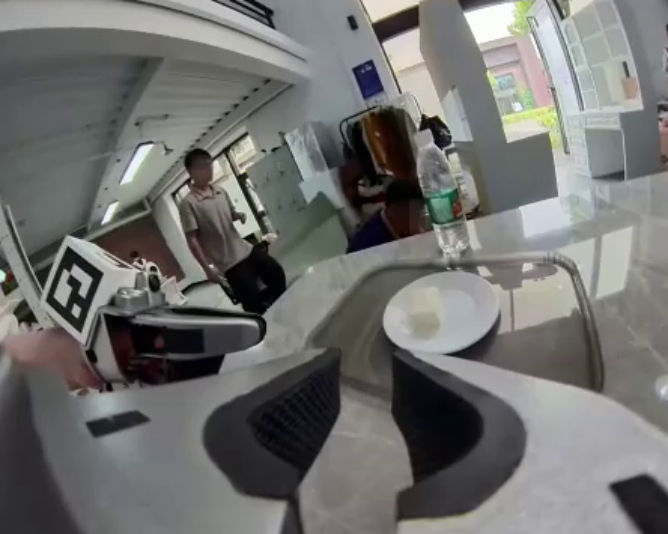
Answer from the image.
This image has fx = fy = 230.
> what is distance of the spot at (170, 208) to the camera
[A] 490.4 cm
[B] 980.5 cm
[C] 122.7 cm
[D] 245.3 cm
[A] 490.4 cm
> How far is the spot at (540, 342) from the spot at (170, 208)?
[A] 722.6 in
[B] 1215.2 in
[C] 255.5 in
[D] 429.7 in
[C] 255.5 in
